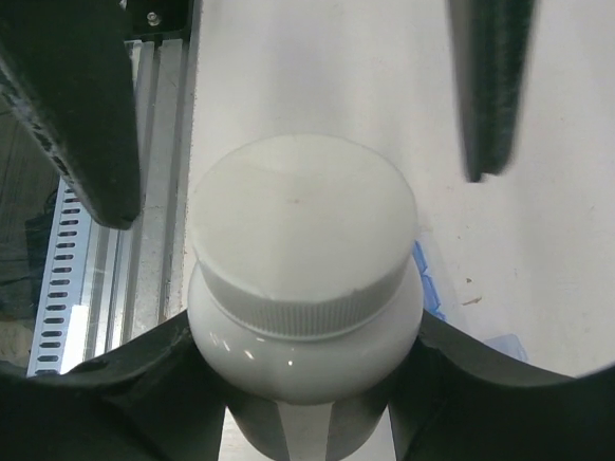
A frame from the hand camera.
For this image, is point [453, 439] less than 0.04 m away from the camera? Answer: No.
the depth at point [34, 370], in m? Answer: The camera sees point [34, 370] at a depth of 0.334 m.
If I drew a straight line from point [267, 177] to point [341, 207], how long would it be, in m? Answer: Measured point to point, point [267, 177] and point [341, 207] are 0.015 m apart.
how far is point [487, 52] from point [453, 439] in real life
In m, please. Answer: In the real scene, point [453, 439] and point [487, 52] are separated by 0.070 m, point to point.
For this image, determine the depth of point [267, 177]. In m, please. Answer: Seen from the camera, point [267, 177] lies at a depth of 0.078 m.
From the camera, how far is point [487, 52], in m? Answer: The distance between the lens and point [487, 52] is 0.072 m.
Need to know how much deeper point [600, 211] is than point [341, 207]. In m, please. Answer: From the camera, point [600, 211] is more distant than point [341, 207] by 0.249 m.
